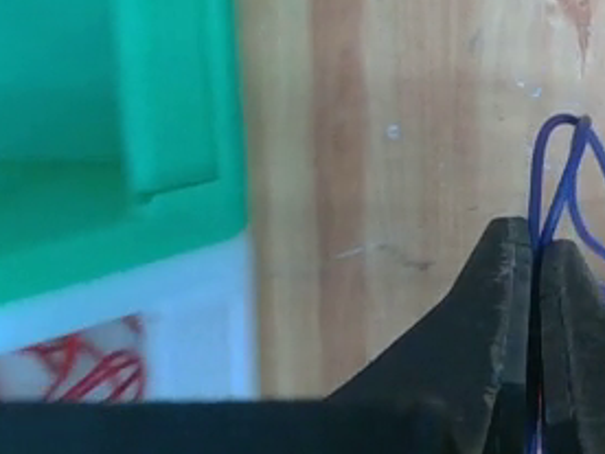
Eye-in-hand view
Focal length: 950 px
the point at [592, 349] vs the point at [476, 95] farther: point at [476, 95]
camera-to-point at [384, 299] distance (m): 0.276
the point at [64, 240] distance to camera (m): 0.216
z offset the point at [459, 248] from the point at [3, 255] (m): 0.057
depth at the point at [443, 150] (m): 0.259
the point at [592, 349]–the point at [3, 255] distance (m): 0.145
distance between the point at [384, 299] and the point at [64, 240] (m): 0.095
